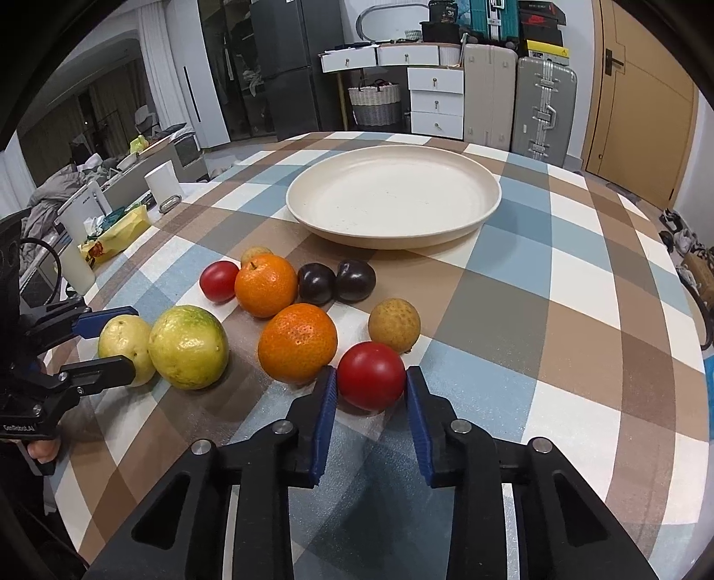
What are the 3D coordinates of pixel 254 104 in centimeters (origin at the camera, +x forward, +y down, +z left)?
(202.6, -208.0, 117.8)

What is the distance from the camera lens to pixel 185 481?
5.2 cm

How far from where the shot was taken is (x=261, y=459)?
0.206 feet

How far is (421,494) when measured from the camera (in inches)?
4.22

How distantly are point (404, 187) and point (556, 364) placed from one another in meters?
0.23

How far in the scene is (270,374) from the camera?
0.13 metres

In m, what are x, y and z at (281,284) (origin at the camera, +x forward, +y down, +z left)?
(0.170, -0.015, 0.057)

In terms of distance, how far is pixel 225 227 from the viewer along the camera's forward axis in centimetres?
28.3

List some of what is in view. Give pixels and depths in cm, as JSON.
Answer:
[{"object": "red tomato", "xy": [369, 368], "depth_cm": 11.6}, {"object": "orange", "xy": [297, 343], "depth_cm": 12.5}, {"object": "empty cream plate", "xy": [393, 238], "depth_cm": 18.4}]

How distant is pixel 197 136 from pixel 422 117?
9.947ft

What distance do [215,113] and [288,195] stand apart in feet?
11.23

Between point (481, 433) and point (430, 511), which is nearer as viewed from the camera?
point (481, 433)

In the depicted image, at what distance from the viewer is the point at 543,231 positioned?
0.735 ft

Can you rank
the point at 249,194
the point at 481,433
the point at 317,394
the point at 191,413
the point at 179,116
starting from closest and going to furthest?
the point at 481,433 → the point at 317,394 → the point at 191,413 → the point at 249,194 → the point at 179,116

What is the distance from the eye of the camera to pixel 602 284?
0.574 feet

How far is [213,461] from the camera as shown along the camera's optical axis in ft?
0.20

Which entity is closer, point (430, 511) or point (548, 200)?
point (430, 511)

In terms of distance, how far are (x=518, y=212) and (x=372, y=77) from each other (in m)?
2.13
